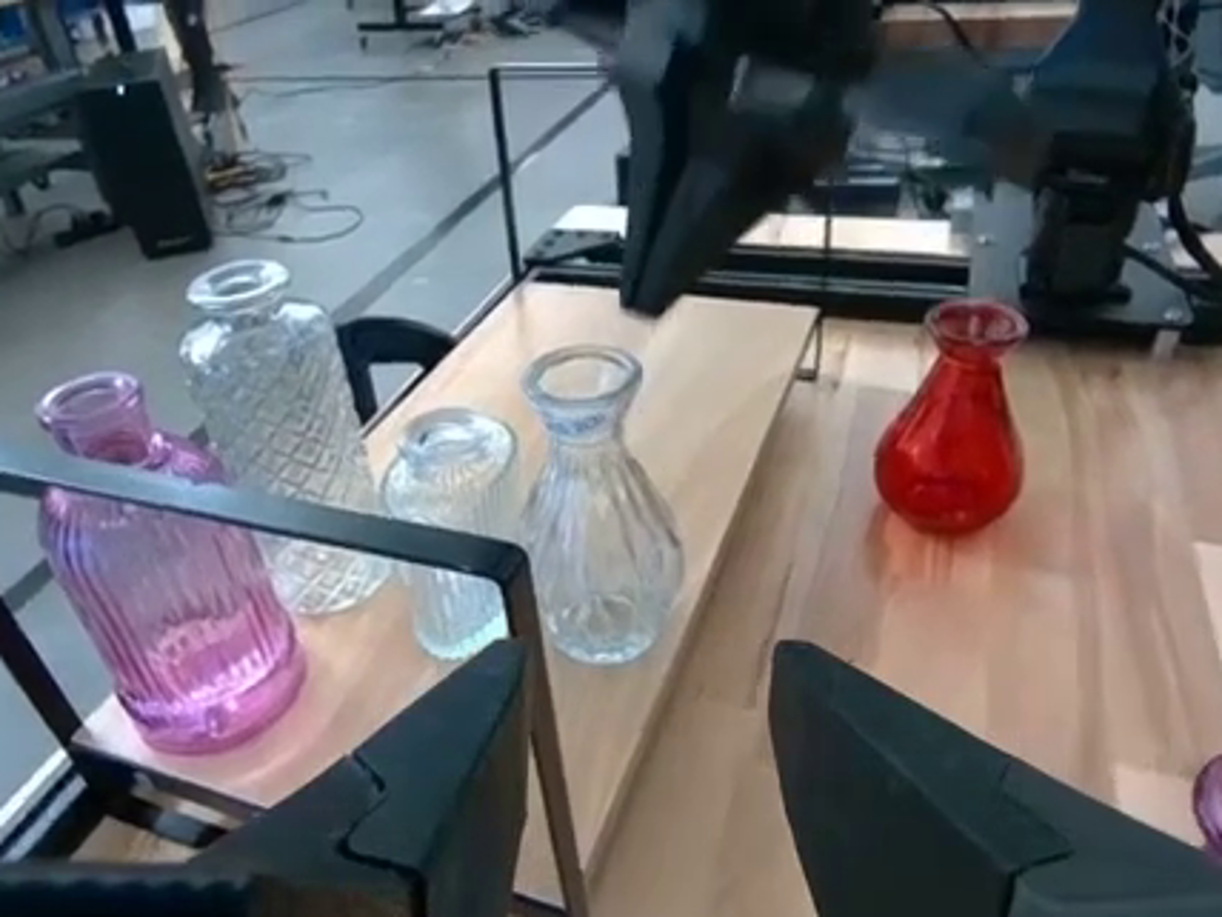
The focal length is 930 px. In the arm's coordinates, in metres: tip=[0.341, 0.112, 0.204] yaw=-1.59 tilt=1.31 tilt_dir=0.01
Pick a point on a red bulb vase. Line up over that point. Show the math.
Red bulb vase: pixel (952, 429)
Going straight down, the gripper lands: below the image
Offset right in the image ≈ 0.147 m
Offset up in the image ≈ 0.297 m
Image right, in the arm's axes = (cos(yaw), sin(yaw)) = (cos(-1.59), sin(-1.59)) = (-0.019, -1.000)
Image up, in the arm's axes = (-sin(yaw), cos(yaw)) = (1.000, -0.019)
Move = offset right × image right + offset up × image up = 0.147 × (-0.019, -1.000) + 0.297 × (1.000, -0.019) = (0.294, -0.153) m
Goal = tip + move = (0.341, 0.112) + (0.294, -0.153) = (0.635, -0.041) m
Length of the move = √(0.294² + (-0.153)²) = 0.331 m
Lined up before the move (within 0.02 m)? 0.331 ≥ 0.02, so no
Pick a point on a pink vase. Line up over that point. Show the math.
Pink vase: pixel (175, 584)
Going straight down, the gripper lands: below the image
Offset right in the image ≈ -0.149 m
Offset up in the image ≈ 0.150 m
Image right, in the arm's axes = (cos(yaw), sin(yaw)) = (cos(-1.59), sin(-1.59)) = (-0.019, -1.000)
Image up, in the arm's axes = (-sin(yaw), cos(yaw)) = (1.000, -0.019)
Move = offset right × image right + offset up × image up = -0.149 × (-0.019, -1.000) + 0.150 × (1.000, -0.019) = (0.153, 0.146) m
Goal = tip + move = (0.341, 0.112) + (0.153, 0.146) = (0.494, 0.258) m
Length of the move = √(0.153² + 0.146²) = 0.211 m
Lined up before the move (within 0.02 m)? 0.211 ≥ 0.02, so no
